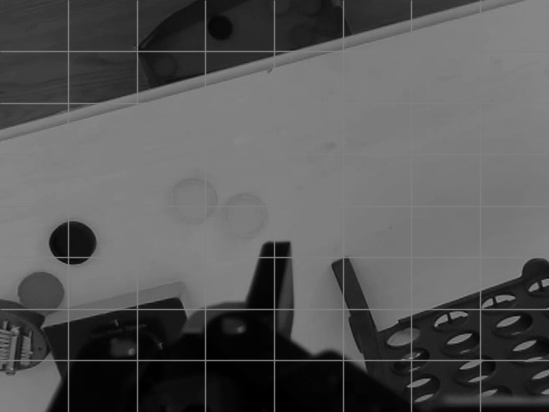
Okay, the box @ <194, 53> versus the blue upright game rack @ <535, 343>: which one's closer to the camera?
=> the blue upright game rack
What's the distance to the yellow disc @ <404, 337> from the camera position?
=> about 423 mm
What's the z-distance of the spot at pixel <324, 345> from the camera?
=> about 499 mm
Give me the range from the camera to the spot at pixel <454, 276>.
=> about 477 mm
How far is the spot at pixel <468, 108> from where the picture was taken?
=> about 437 mm
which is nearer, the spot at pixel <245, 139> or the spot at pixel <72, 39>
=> the spot at pixel <245, 139>
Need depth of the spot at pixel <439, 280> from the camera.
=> about 479 mm
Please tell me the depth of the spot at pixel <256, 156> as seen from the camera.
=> about 454 mm
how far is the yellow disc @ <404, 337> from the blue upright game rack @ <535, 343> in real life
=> about 96 mm
